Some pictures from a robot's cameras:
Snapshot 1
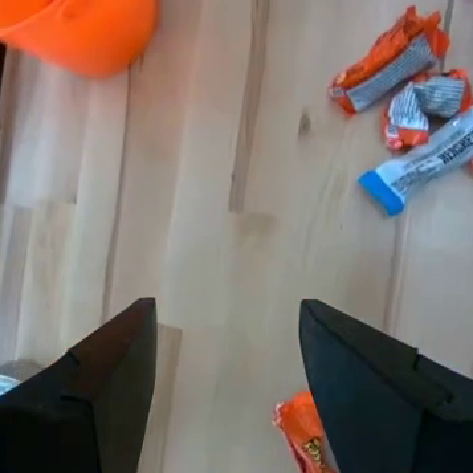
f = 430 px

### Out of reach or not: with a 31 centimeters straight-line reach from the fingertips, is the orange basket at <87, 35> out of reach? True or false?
False.

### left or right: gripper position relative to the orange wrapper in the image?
Left.

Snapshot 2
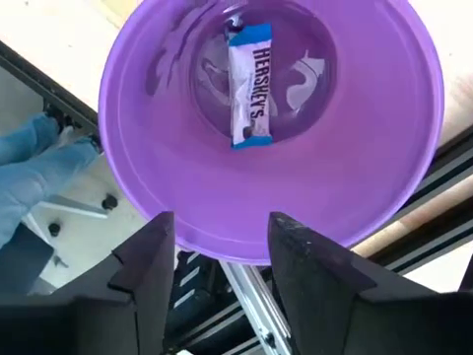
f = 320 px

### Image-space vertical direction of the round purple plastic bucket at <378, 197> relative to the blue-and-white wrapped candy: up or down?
Down.

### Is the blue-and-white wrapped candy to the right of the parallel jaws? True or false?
True.

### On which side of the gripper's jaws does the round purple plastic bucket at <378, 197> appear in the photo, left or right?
Right.

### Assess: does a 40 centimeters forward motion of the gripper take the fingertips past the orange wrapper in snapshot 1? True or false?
True.

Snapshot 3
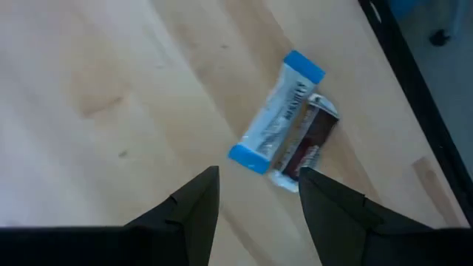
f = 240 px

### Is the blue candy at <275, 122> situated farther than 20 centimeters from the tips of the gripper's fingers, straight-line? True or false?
False.

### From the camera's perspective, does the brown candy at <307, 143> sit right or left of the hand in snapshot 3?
Right.

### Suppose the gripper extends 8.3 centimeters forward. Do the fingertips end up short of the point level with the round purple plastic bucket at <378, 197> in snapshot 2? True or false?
False.

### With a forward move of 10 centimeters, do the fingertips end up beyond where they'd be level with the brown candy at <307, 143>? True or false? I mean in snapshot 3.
True.

